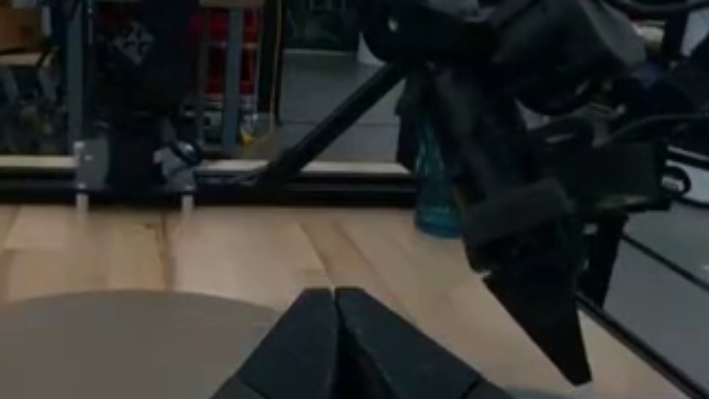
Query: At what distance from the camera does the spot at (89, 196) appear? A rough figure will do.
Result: 738 millimeters
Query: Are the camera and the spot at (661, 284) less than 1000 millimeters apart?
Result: no
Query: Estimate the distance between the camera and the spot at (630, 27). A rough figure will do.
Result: 438 millimeters
